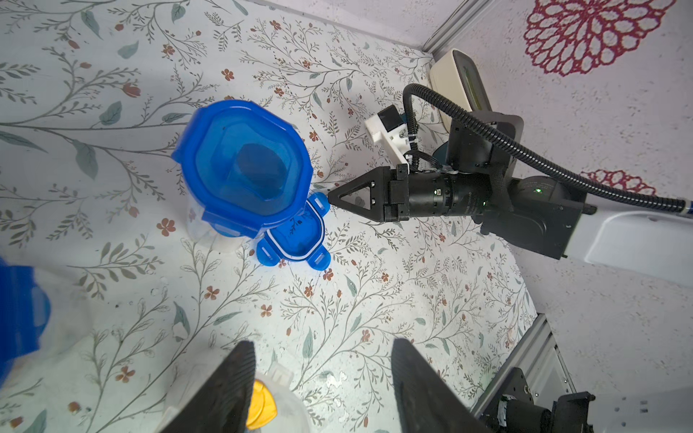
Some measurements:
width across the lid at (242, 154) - 8.5 centimeters
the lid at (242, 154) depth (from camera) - 16.7 centimeters
